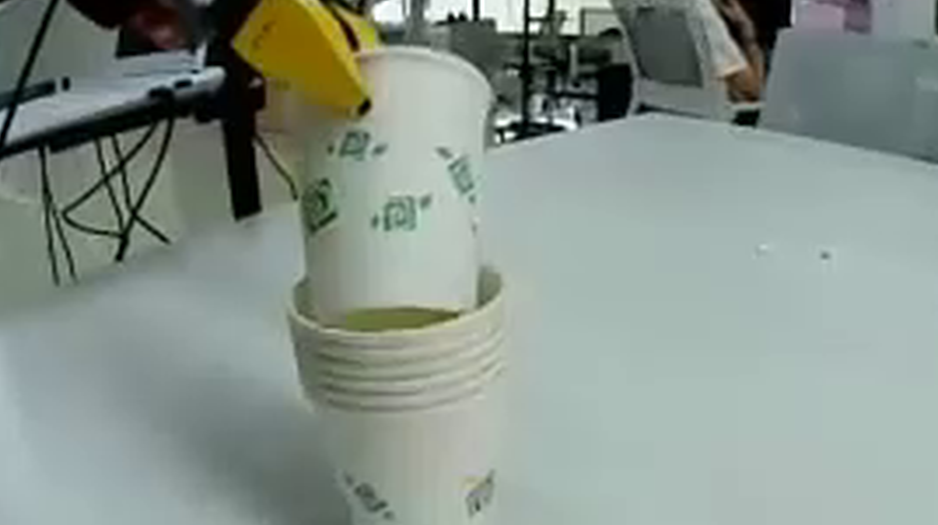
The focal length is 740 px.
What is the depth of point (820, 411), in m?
0.381
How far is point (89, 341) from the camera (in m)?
0.453
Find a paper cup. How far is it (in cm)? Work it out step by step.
Position in the image: (390, 176)
Opposite edges: (302, 185), (477, 185)
Size in the image = 477 - 302 = 175 px
Actual size ≈ 5.6 cm
Depth = focal length × actual size / size in the image = 740 × 5.6 / 175 = 23.7 cm
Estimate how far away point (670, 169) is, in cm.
90.6
